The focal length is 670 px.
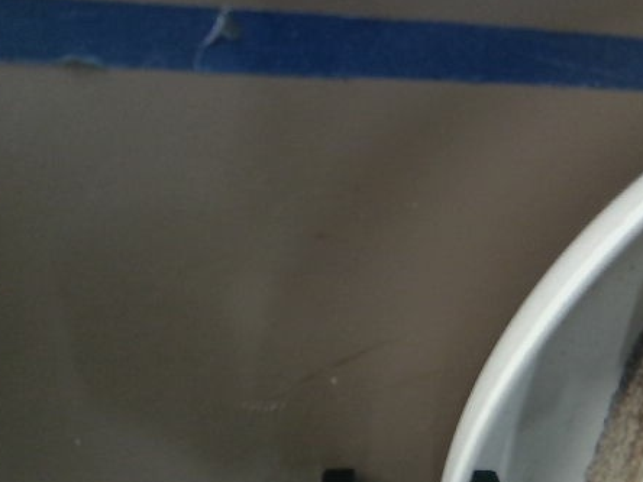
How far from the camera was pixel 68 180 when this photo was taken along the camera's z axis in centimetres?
11.2

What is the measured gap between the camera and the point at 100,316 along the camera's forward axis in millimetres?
123

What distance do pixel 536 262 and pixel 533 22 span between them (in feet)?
0.159

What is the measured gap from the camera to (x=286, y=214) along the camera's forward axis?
123 millimetres

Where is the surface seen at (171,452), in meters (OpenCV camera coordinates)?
(-0.031, 0.043, 0.137)

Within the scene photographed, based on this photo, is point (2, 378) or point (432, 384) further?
point (432, 384)

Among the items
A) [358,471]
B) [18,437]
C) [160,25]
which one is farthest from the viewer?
[358,471]

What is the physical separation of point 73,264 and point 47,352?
0.018 m

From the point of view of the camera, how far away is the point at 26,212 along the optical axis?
11.3cm

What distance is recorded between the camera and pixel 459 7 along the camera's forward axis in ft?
0.382

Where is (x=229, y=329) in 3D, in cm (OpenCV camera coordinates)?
(-1.8, 1.7, 13.0)

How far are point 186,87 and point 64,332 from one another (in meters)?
0.049

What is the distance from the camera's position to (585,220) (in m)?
0.139

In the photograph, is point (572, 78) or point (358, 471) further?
point (358, 471)

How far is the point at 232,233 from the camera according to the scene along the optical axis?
12.2 centimetres

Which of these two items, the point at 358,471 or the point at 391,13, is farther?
the point at 358,471

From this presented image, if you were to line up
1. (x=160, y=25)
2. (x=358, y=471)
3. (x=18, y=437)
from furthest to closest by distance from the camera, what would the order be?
(x=358, y=471) > (x=18, y=437) > (x=160, y=25)

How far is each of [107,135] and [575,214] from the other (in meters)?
0.092

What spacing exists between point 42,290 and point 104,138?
29 mm

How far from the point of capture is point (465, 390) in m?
0.150

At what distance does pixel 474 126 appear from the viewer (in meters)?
0.125

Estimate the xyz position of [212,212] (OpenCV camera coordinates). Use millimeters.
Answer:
(-19, -5, 120)

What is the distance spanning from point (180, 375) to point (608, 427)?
97 mm
